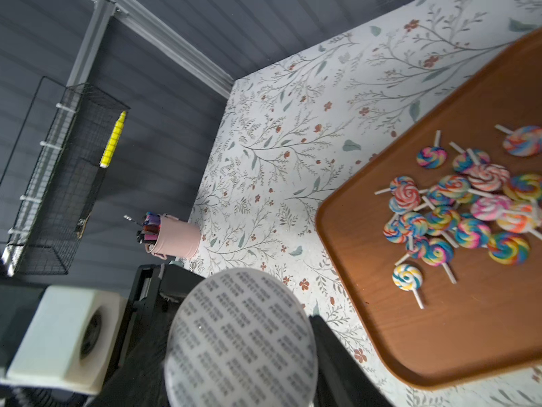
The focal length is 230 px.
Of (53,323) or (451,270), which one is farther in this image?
(451,270)

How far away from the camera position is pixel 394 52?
0.356m

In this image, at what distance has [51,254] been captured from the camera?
1.613ft

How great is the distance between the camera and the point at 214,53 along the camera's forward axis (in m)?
0.629

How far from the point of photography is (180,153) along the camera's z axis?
0.693 metres

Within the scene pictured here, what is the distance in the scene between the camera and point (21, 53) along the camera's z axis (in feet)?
1.370

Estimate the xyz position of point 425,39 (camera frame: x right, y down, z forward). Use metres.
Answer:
(0.203, -0.205, 0.330)

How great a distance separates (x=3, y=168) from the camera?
0.425m

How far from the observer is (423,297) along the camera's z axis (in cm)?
26.0

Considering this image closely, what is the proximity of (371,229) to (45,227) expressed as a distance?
69.1cm

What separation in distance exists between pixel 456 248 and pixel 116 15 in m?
0.799

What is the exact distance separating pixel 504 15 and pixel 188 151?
0.679 metres

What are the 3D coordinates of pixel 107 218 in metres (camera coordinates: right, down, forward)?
(-0.458, 0.038, 0.583)

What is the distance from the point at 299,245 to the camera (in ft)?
1.267

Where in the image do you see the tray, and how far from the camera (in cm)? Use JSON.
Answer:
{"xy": [456, 334], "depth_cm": 23.7}

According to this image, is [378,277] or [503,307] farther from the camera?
[378,277]

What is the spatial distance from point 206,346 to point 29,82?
0.690 m

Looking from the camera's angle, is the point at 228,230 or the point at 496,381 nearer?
the point at 496,381
